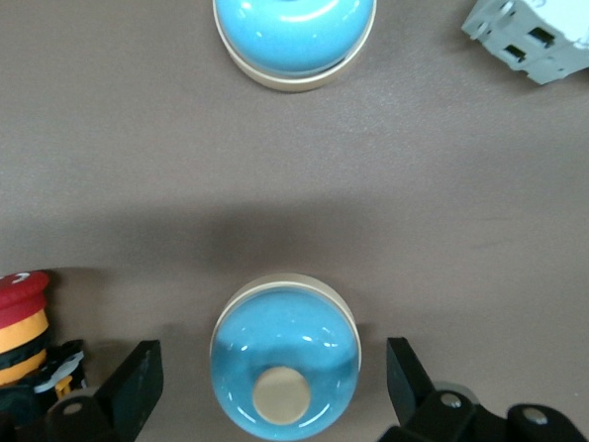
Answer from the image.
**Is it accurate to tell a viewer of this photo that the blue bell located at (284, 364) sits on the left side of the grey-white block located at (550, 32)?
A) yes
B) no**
A

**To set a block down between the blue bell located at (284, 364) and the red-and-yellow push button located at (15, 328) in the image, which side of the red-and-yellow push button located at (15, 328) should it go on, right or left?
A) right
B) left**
A

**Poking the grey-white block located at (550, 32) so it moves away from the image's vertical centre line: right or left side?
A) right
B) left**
B

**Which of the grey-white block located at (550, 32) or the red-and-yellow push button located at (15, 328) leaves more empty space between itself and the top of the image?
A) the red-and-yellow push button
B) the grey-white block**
A

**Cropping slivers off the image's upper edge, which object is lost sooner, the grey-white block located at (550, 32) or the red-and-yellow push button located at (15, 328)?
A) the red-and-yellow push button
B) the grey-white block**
B

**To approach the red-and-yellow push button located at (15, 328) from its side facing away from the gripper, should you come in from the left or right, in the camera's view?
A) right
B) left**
B

